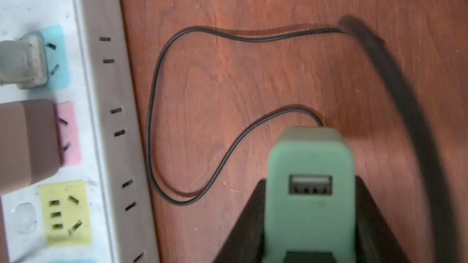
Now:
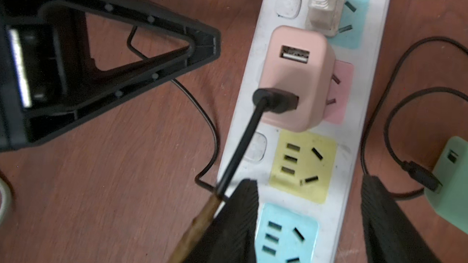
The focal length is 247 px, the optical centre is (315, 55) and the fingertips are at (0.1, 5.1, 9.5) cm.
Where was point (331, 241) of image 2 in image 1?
out of view
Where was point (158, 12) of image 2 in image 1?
out of view
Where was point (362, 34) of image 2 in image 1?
[68, 67]
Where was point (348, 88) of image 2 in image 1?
[75, 125]
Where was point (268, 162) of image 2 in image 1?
[41, 226]
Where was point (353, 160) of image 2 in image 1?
[102, 190]
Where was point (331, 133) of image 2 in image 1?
[75, 175]
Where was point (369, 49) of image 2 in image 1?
[78, 78]
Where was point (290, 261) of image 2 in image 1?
out of view
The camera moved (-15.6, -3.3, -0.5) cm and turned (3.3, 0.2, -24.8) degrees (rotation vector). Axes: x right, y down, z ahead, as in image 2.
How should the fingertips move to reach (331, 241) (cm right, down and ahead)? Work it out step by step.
Same point in image 1: out of view, so can't triangulate
Estimated depth ≈ 13.2 cm
Right of the camera ≈ 0.9 cm
Down from the camera ≈ 9.3 cm
Offset = (right, down, depth) − fingertips = (0.9, 9.3, 13.2) − (0.1, 5.1, 9.5) = (0.8, 4.2, 3.7) cm
Is that point where the fingertips would close? no
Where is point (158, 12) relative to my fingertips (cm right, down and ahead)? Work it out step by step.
Same point in image 1: out of view, so can't triangulate
Estimated depth ≈ 10.9 cm
Right of the camera = (x − centre x) × depth / focal length = (158 − 315) × 10.9 / 247 = -6.9 cm
Down from the camera = (y − centre y) × depth / focal length = (12 − 55) × 10.9 / 247 = -1.9 cm
Offset = (right, down, depth) − fingertips = (-6.9, -1.9, 10.9) − (0.1, 5.1, 9.5) = (-7.0, -7.0, 1.4) cm
Is that point where the fingertips would close? no
